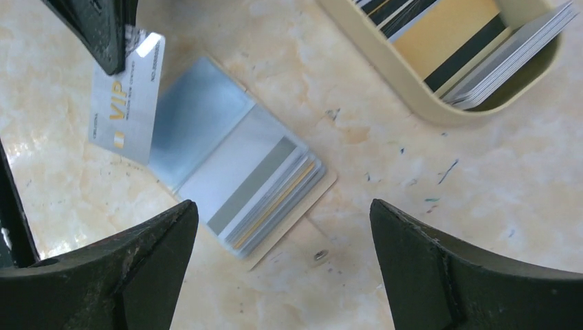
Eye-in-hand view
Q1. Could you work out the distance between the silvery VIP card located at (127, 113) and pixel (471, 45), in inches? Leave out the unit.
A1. 10.4

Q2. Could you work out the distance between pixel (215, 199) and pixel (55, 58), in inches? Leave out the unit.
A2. 7.6

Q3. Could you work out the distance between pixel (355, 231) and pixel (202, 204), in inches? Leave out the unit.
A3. 4.6

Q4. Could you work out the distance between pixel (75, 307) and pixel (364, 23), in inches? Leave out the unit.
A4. 8.8

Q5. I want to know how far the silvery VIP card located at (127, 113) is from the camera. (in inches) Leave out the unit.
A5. 7.7

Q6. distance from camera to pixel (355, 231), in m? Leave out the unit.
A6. 0.231

